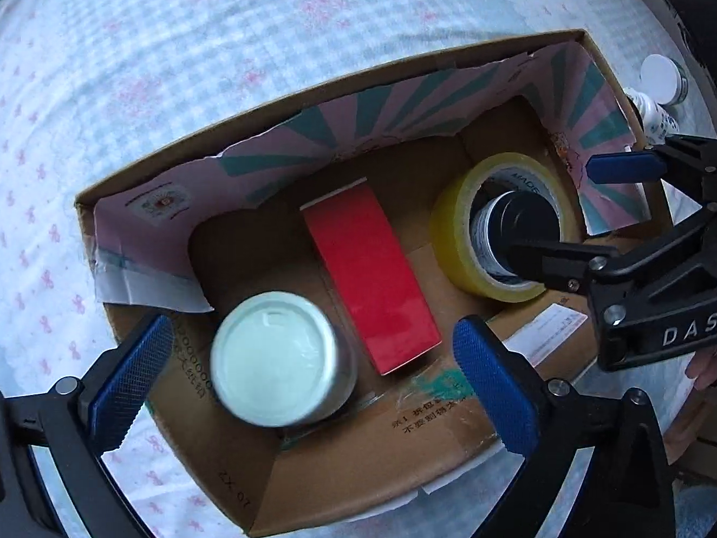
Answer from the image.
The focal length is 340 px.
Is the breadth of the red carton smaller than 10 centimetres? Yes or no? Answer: Yes.
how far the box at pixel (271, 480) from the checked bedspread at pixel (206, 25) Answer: 32.0 centimetres.
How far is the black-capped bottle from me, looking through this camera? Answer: 17.3 centimetres.
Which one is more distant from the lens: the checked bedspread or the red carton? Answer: The checked bedspread.
